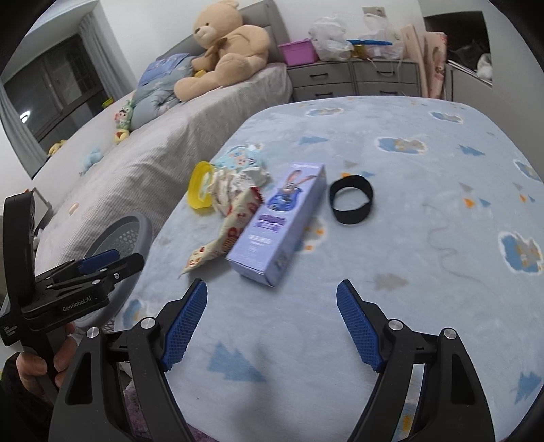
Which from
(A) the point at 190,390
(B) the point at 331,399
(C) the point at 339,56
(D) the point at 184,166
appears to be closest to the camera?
(B) the point at 331,399

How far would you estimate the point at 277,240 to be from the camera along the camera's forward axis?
7.21 inches

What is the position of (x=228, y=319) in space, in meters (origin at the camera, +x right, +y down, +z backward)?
(-0.041, 0.086, -0.181)

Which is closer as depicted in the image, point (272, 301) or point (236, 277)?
point (272, 301)

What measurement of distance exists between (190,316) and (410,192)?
249 millimetres

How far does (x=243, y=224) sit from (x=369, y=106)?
16.43 inches

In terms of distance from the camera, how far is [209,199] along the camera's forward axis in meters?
0.288

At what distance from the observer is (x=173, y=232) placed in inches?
11.60

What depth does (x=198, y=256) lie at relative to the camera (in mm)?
214

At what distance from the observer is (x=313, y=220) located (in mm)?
226

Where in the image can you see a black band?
[352, 199]

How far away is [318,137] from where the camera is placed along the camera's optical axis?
0.345 metres

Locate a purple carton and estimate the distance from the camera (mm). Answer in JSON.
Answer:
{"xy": [282, 217], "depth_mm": 199}

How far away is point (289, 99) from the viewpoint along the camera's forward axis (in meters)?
1.267

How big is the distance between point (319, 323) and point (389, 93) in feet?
5.029

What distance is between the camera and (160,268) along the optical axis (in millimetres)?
253

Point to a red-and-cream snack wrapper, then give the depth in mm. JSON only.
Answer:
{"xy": [231, 231], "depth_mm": 207}

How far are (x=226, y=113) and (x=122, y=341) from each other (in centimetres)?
90.1

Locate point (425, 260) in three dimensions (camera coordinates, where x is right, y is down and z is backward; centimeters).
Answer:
(14.0, 3.0, -15.2)

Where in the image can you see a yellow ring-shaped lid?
[199, 187]

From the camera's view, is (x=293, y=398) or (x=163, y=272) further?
(x=163, y=272)

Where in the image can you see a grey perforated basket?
(135, 224)
